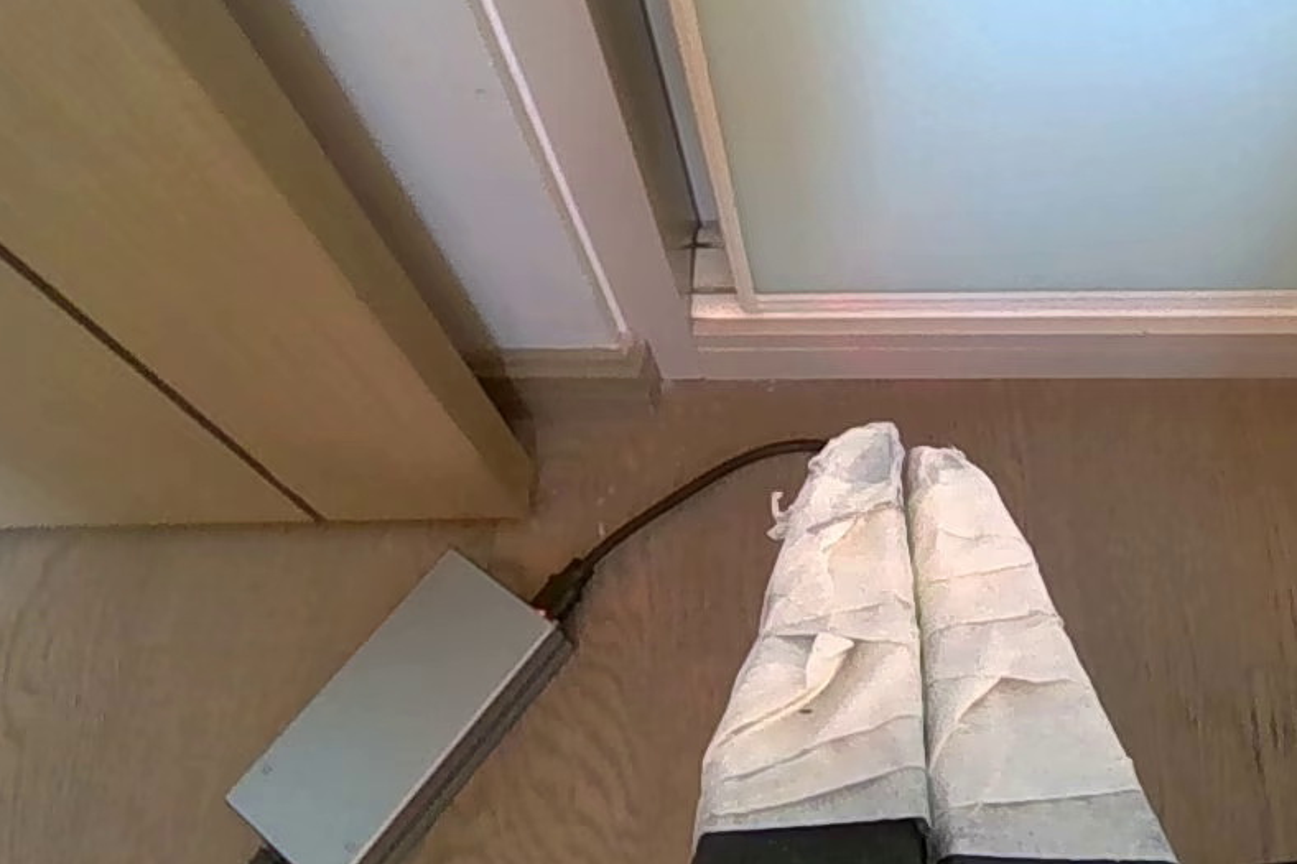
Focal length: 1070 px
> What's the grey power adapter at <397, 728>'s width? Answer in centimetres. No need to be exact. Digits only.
11
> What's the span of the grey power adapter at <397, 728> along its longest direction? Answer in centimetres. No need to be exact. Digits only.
21
